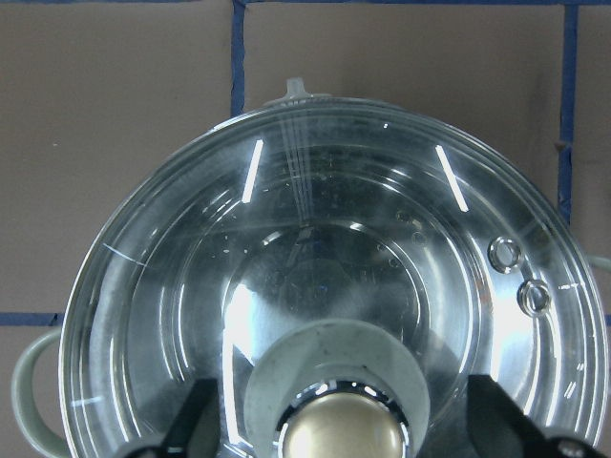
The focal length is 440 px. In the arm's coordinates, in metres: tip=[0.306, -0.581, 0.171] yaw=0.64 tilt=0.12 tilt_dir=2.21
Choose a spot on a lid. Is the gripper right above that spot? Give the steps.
Lid: pixel (315, 209)
Where the gripper would land: (340, 388)
Offset right in the picture: about -0.006 m
Offset up in the picture: about 0.072 m
Picture right, in the arm's axes = (cos(yaw), sin(yaw)) = (cos(0.64), sin(0.64)) = (0.802, 0.597)
Picture up, in the arm's axes = (-sin(yaw), cos(yaw)) = (-0.597, 0.802)
Move = offset right * picture right + offset up * picture up = -0.006 * (0.802, 0.597) + 0.072 * (-0.597, 0.802) = (-0.048, 0.054) m
Goal = tip + move = (0.306, -0.581) + (-0.048, 0.054) = (0.258, -0.527) m
Distance to move = sqrt((-0.048)^2 + 0.054^2) = 0.072 m
Lined up (within 0.02 m)? 0.072 >= 0.02, so no
